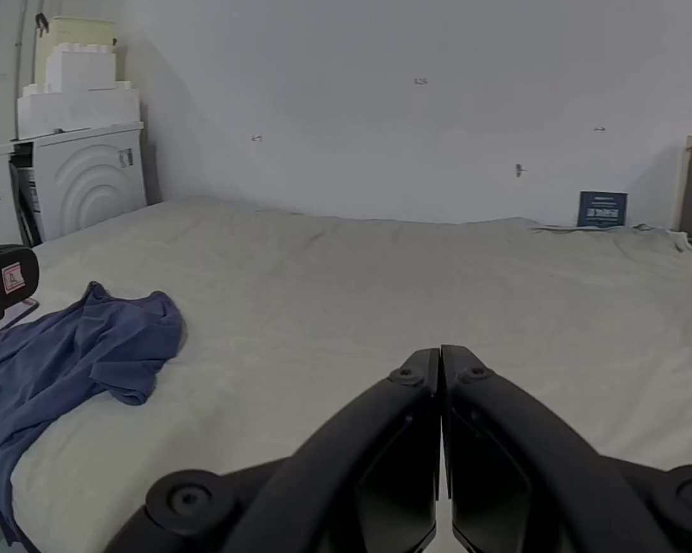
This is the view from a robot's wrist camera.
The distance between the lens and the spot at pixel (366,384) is 19.0 inches.
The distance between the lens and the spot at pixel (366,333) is 23.2 inches.
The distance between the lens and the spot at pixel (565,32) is 30.5 inches.
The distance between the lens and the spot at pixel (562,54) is 31.9 inches.
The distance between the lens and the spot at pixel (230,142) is 53.7 inches.
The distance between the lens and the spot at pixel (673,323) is 17.2 inches.
